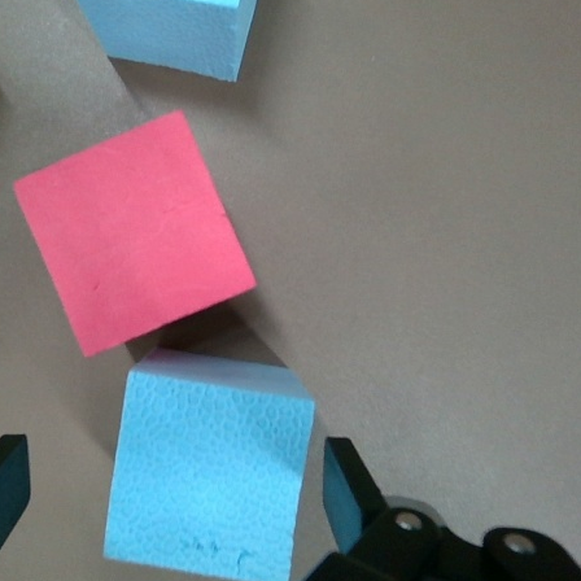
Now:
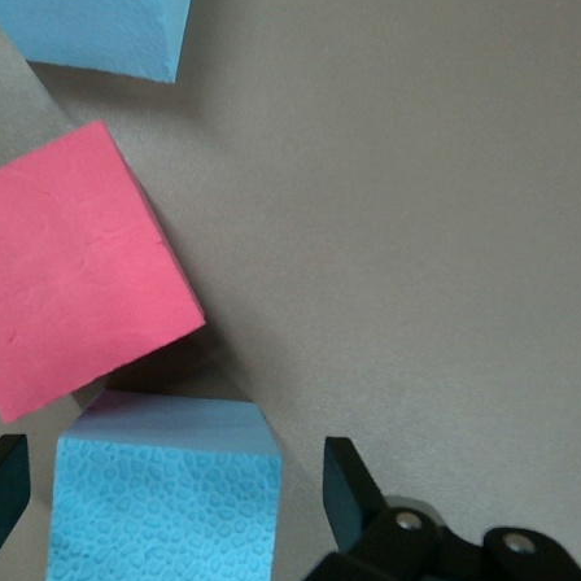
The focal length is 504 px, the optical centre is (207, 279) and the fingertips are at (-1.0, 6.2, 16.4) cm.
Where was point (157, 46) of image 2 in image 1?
[226, 49]
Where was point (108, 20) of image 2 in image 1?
[188, 25]
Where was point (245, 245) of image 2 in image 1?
[290, 229]
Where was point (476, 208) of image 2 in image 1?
[500, 205]
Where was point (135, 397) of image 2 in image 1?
[184, 355]
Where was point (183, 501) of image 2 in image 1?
[229, 431]
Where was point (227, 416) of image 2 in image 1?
[266, 374]
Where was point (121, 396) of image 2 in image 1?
[172, 353]
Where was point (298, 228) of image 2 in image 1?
[338, 216]
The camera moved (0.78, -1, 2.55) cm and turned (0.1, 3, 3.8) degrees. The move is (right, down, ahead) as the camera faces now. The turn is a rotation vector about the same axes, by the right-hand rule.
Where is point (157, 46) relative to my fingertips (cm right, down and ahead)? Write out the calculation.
In image 1: (226, 49)
Lens distortion: small
With the camera's turn undone = (226, 49) rotated by (-0.1, -3, -3.8) degrees = (184, 50)
Parallax in x = 184 - 157 = 27 px
Pixels from centre = 184 - 207 = -23 px
Depth = (focal length * move right - pixels from centre * move ahead) / parallax = (504 * 0.78 - (-23) * 2.55) / 27 = (393.12 - (-58.65)) / 27 = 451.77 / 27 = 16.7 cm
Right of the camera = (x - centre x) * depth / focal length = (157 - 207) * 16.7 / 504 = -1.7 cm
Down from the camera = (y - centre y) * depth / focal length = (46 - 279) * 16.7 / 504 = -7.7 cm
Offset = (right, down, depth) - fingertips = (-1.7, -7.7, 16.7) - (-1.0, 6.2, 16.4) = (-0.7, -13.9, 0.3) cm
Would the fingertips close on that exact spot? no
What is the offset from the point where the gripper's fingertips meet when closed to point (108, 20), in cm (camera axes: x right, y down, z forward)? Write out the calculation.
In image 1: (188, 25)
Lens distortion: small
With the camera's turn undone = (188, 25) rotated by (-0.1, -3, -3.8) degrees = (145, 28)
Parallax in x = 145 - 108 = 37 px
Pixels from centre = 145 - 207 = -62 px
Depth = (focal length * move right - pixels from centre * move ahead) / parallax = (504 * 0.78 - (-62) * 2.55) / 37 = (393.12 - (-158.1)) / 37 = 551.22 / 37 = 14.9 cm
Right of the camera = (x - centre x) * depth / focal length = (108 - 207) * 14.9 / 504 = -2.9 cm
Down from the camera = (y - centre y) * depth / focal length = (20 - 279) * 14.9 / 504 = -7.7 cm
Offset = (right, down, depth) - fingertips = (-2.9, -7.7, 14.9) - (-1.0, 6.2, 16.4) = (-1.9, -13.9, -1.5) cm
Would the fingertips close on that exact spot? no
